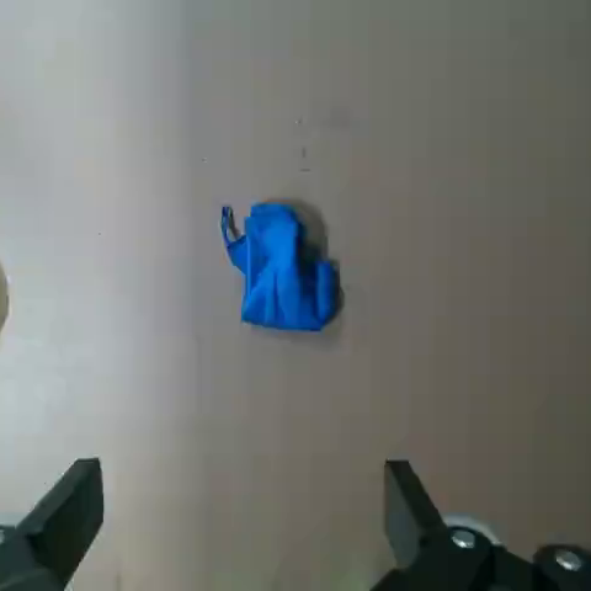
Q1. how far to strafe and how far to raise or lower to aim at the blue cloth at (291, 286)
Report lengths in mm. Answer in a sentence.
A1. To center the blue cloth on the tool axis, the gripper moves 28 millimeters to the right and 22 millimeters up.

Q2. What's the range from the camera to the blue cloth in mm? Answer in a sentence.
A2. The camera is separated from the blue cloth by 544 millimeters.

